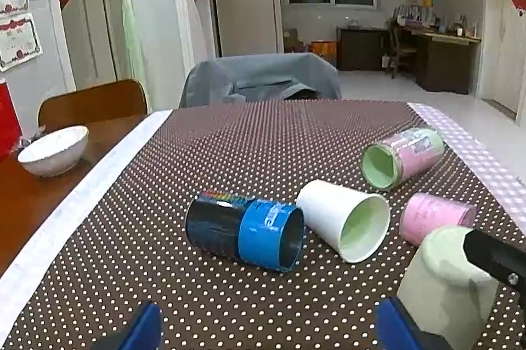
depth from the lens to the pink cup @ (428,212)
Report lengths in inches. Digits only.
12.5
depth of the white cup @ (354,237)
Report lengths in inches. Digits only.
14.0
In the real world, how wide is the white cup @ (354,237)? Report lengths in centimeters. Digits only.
6.2
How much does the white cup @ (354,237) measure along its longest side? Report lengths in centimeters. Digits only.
10.2
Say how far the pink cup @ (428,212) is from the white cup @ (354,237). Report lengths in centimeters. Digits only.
8.4
